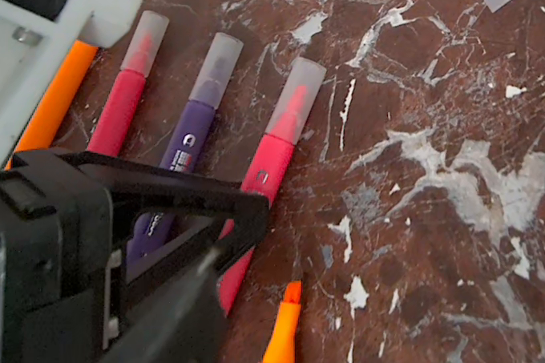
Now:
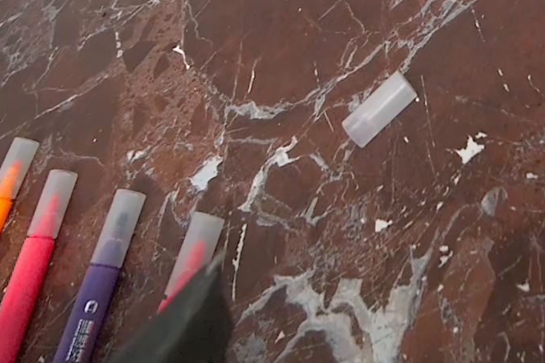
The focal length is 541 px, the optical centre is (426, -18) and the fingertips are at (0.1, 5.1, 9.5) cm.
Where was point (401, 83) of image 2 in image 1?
out of view
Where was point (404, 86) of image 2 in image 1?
out of view
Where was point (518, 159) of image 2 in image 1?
out of view
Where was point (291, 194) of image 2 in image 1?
[406, 54]
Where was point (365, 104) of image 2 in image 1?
out of view
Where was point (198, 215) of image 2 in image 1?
[301, 64]
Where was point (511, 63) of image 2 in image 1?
out of view
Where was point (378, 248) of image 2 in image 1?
[510, 114]
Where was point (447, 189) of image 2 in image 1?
out of view
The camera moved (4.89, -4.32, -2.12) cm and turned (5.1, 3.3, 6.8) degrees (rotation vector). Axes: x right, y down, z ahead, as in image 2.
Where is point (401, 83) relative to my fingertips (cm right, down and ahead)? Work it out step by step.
In image 1: out of view, so can't triangulate
Depth by eye: about 26.0 cm
Right of the camera: about -1.2 cm
Down from the camera: about 4.6 cm
Offset = (right, down, depth) - fingertips = (-1.2, 4.6, 26.0) - (0.1, 5.1, 9.5) = (-1.3, -0.5, 16.5) cm
Between the fingers? no
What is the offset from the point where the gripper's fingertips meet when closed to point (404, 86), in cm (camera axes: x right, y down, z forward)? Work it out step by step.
In image 1: out of view, so can't triangulate
Depth by eye: about 25.9 cm
Right of the camera: about -1.1 cm
Down from the camera: about 4.7 cm
Offset = (right, down, depth) - fingertips = (-1.1, 4.7, 25.9) - (0.1, 5.1, 9.5) = (-1.2, -0.4, 16.4) cm
Between the fingers? no
